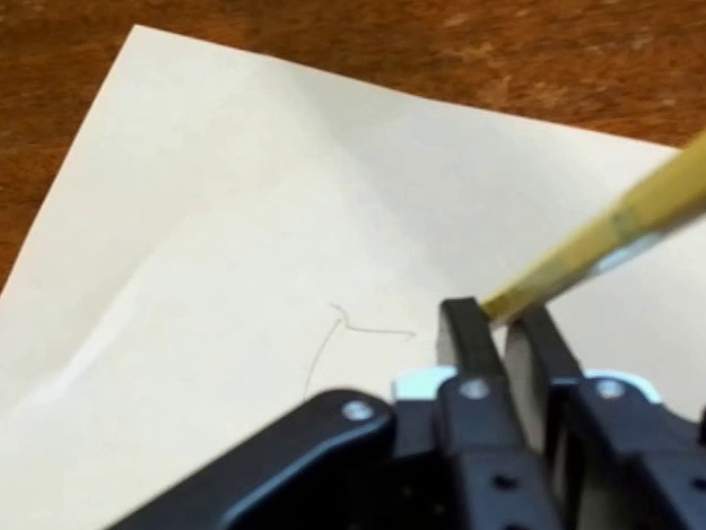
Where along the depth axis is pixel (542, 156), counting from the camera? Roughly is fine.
0.24 m
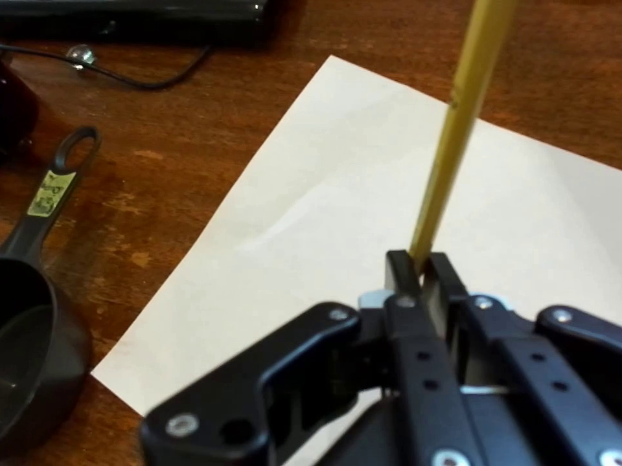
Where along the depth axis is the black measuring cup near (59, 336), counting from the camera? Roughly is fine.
0.21 m
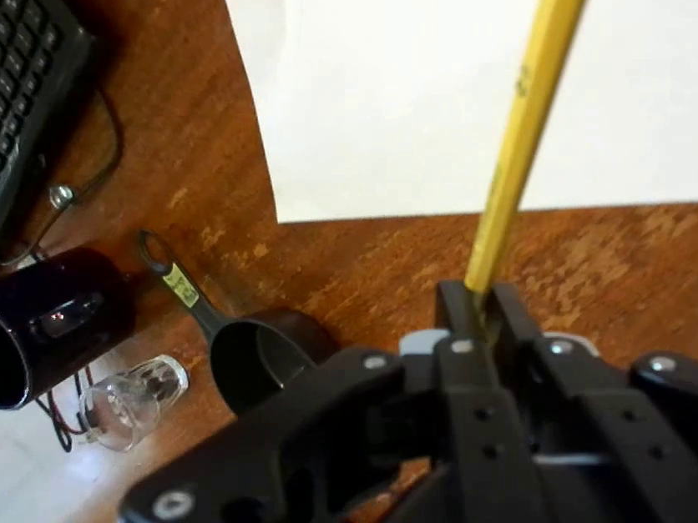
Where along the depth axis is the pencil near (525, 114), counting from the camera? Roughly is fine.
0.11 m
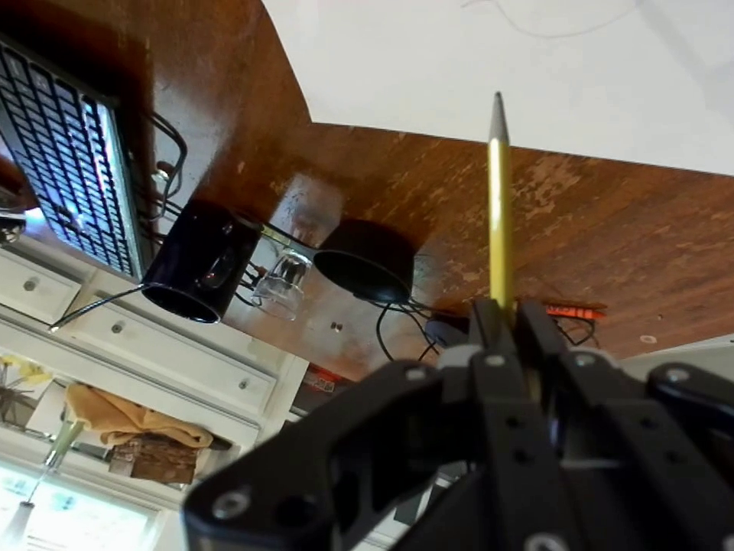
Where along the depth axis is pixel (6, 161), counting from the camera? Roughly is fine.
0.64 m
